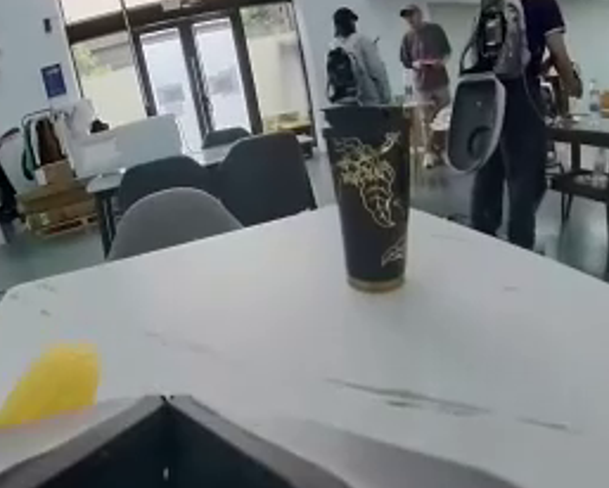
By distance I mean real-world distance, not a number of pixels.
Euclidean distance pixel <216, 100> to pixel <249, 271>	5.3m.
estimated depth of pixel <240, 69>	5.1m.
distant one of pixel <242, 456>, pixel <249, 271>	Pixel <249, 271>.
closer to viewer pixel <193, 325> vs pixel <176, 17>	Pixel <193, 325>.
